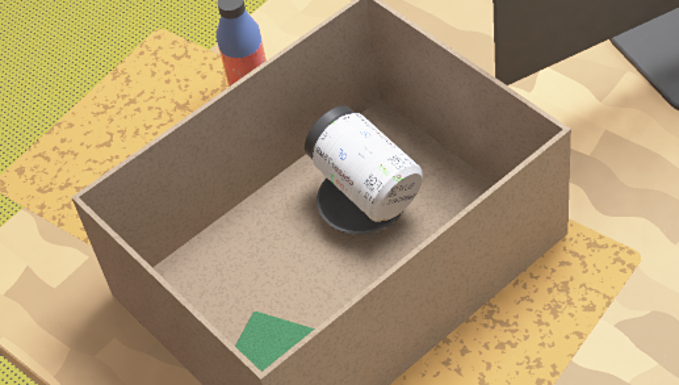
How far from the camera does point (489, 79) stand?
1.396m

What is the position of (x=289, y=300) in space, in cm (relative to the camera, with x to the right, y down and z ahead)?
(-5.3, 11.5, 145.3)

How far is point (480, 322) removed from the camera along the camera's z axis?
1412mm

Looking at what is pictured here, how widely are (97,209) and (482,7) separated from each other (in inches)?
23.18

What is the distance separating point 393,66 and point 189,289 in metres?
0.341

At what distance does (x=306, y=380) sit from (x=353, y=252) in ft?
0.841

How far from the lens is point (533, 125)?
138.1 centimetres

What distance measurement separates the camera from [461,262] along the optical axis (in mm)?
1337

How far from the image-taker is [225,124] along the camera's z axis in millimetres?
1451

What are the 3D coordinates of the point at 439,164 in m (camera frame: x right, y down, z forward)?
(0.114, -0.031, 1.549)

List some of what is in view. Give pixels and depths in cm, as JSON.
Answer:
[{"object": "bottle", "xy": [238, 38], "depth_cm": 154.5}, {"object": "jar", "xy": [363, 163], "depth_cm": 143.0}]

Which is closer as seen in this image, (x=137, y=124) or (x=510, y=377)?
(x=510, y=377)

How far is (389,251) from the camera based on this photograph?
4.853ft

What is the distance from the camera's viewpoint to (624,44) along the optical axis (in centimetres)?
162.7

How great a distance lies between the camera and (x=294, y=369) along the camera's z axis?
1.230 metres

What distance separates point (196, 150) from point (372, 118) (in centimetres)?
25.4
